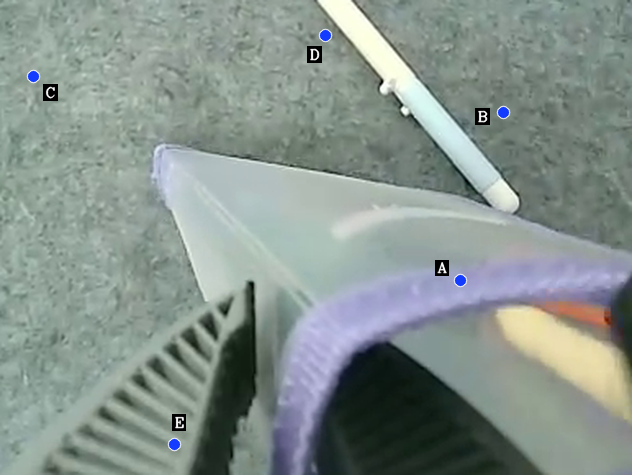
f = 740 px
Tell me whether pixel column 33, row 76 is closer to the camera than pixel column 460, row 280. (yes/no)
No.
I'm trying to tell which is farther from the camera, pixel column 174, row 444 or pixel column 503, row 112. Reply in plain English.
It's pixel column 503, row 112.
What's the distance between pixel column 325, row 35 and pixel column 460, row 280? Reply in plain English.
Estimated: 7.6 in.
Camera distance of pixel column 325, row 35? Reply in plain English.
Looks like 11.2 in.
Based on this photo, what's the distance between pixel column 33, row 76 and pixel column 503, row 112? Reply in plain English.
Best guess: 7.1 in.
